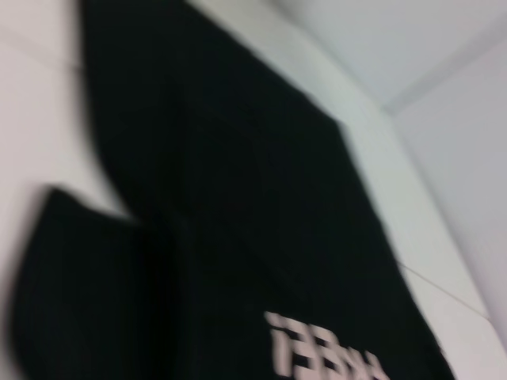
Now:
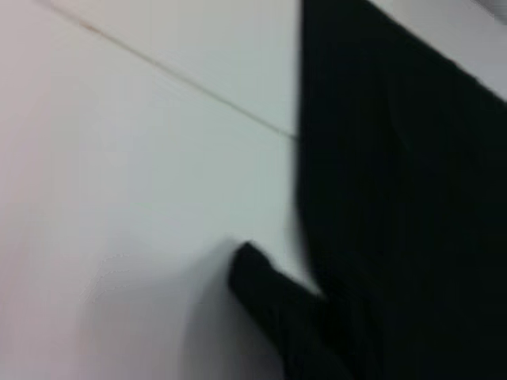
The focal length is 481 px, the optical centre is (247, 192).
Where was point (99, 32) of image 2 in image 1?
out of view
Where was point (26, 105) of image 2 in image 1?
out of view
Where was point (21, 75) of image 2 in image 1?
out of view
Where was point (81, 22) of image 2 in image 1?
out of view
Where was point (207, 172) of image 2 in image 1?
out of view
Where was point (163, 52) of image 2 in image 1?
out of view
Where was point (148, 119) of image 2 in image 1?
out of view
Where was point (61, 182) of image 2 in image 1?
out of view
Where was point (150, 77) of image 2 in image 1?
out of view
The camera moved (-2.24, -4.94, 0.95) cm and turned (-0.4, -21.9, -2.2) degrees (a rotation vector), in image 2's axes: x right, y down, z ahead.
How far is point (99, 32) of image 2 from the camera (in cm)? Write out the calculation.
Same point in image 1: out of view, so can't triangulate
Depth ≈ 32.1 cm
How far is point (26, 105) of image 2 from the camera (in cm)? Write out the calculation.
Same point in image 1: out of view, so can't triangulate
Depth ≈ 26.3 cm
